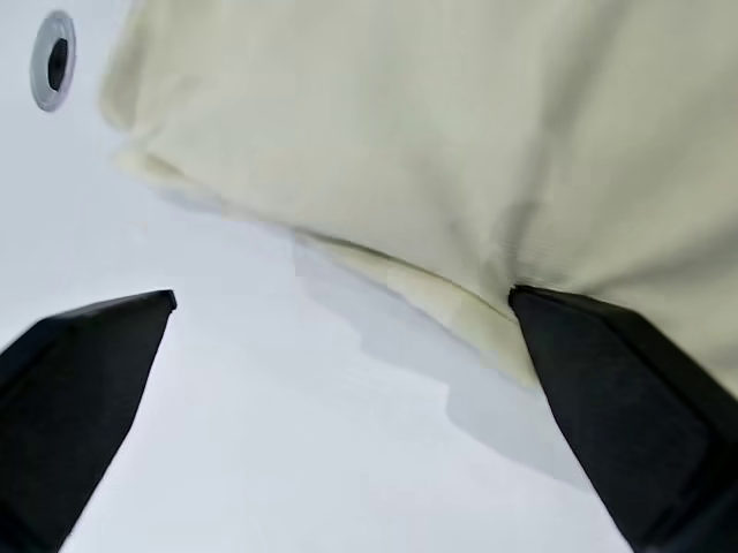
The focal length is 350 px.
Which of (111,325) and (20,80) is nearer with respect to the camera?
(111,325)

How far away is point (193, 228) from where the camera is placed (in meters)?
0.18

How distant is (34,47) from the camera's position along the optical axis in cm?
25.3

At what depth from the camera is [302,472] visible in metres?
0.15

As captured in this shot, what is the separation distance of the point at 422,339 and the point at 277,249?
2.99 inches

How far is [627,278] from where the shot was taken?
0.272ft

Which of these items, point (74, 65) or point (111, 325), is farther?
point (74, 65)

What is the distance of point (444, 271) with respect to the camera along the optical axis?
108mm

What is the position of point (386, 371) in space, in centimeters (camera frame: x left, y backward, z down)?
(-0.7, -13.0, 2.9)

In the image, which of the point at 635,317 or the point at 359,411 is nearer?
the point at 635,317

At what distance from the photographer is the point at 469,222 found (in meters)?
0.09

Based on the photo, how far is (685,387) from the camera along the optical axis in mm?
52

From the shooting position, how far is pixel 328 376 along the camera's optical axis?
0.14m

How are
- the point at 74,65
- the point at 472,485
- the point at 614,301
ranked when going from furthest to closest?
the point at 74,65 → the point at 472,485 → the point at 614,301

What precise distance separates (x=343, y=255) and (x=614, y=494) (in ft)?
0.33

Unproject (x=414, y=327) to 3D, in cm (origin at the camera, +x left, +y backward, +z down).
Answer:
(-1.6, -12.3, 1.2)

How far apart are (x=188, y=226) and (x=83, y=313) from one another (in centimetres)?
12.0

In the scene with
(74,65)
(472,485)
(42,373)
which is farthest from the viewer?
(74,65)

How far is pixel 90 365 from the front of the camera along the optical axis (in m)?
0.07

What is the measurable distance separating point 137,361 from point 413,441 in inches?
3.60

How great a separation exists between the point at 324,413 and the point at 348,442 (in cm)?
1.5

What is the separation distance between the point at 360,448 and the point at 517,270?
91mm

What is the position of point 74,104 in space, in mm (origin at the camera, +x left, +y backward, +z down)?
(188, -220, -121)
